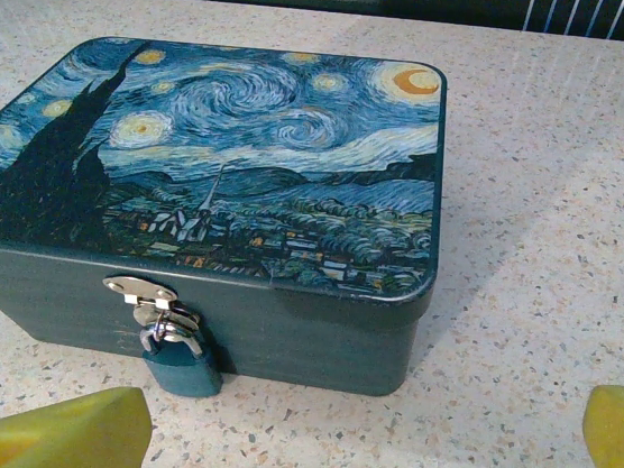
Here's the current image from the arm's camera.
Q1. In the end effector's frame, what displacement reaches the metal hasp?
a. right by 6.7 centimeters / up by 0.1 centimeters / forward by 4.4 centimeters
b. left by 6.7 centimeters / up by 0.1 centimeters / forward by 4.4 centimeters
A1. b

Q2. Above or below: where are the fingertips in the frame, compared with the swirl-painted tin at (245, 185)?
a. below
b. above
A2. a

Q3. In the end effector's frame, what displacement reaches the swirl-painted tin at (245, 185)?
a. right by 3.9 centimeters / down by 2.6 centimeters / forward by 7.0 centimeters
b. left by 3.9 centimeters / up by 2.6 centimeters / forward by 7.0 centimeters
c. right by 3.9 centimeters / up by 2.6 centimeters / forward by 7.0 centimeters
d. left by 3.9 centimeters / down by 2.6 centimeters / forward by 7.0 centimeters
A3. b

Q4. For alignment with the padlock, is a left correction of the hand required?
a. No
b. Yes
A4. b

